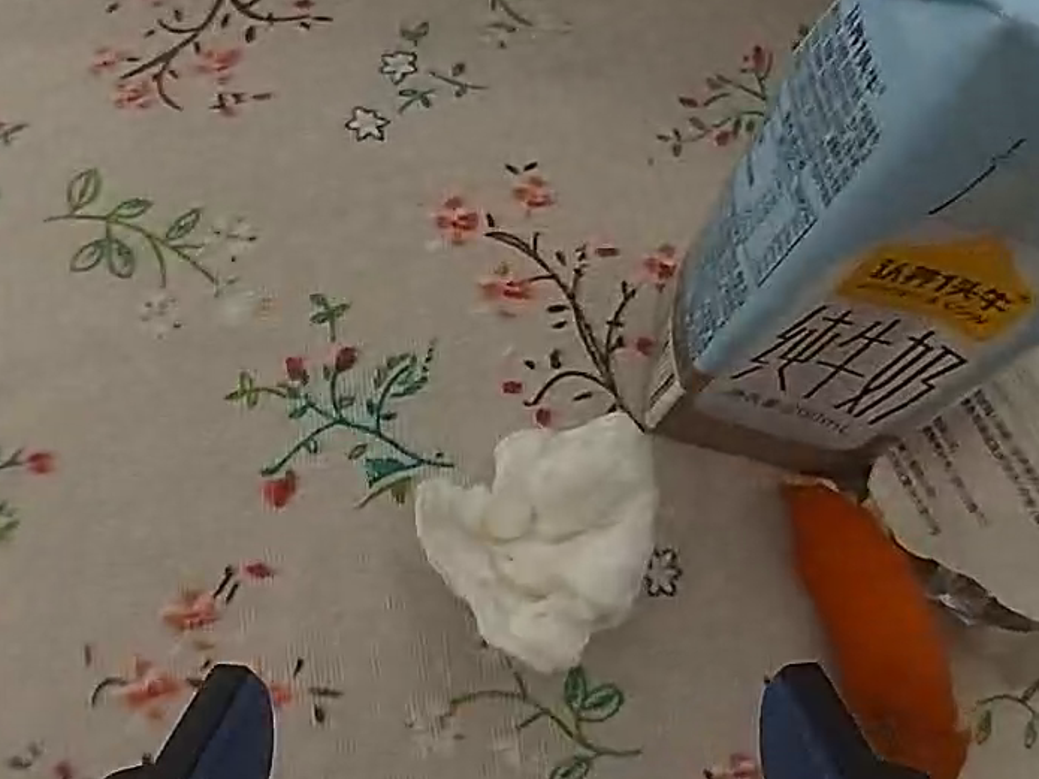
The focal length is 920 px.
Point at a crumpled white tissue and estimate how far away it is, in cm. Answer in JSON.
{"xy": [543, 545], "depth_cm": 16.0}
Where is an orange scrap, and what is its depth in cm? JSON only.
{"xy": [879, 634], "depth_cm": 16.2}
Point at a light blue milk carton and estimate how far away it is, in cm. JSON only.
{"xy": [962, 186], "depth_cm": 9.5}
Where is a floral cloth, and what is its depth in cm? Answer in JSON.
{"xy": [102, 216], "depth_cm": 17.5}
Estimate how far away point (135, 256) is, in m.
0.174
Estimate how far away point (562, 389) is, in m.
0.184
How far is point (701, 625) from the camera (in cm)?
17.4
